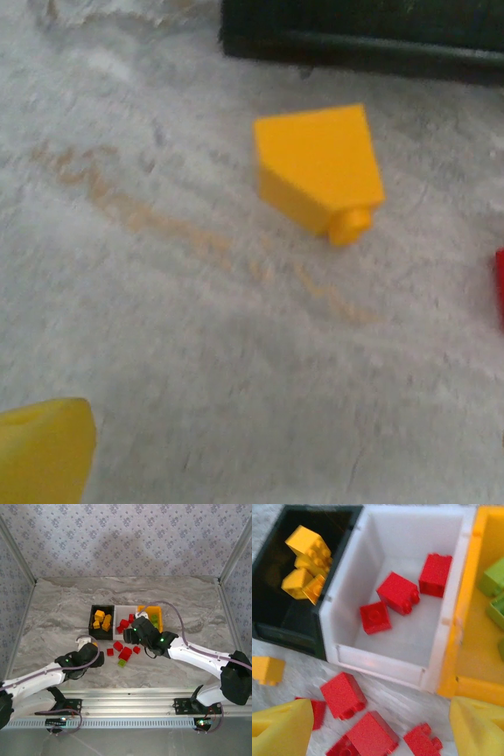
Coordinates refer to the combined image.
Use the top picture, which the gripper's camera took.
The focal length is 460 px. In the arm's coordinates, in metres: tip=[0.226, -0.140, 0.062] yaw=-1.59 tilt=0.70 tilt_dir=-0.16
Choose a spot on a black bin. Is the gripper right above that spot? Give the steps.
Black bin: pixel (415, 24)
Where the gripper would land: (280, 404)
Offset right in the image ~ 0.034 m
Offset up in the image ~ 0.105 m
Image right, in the arm's axes = (cos(yaw), sin(yaw)) = (cos(-1.59), sin(-1.59)) = (-0.019, -1.000)
Image up, in the arm's axes = (-sin(yaw), cos(yaw)) = (1.000, -0.019)
Move = offset right * image right + offset up * image up = 0.034 * (-0.019, -1.000) + 0.105 * (1.000, -0.019) = (0.104, -0.036) m
Goal = tip + move = (0.226, -0.140) + (0.104, -0.036) = (0.330, -0.176) m
Distance to move = sqrt(0.104**2 + (-0.036)**2) = 0.110 m
Lined up (within 0.02 m)? 0.110 >= 0.02, so no
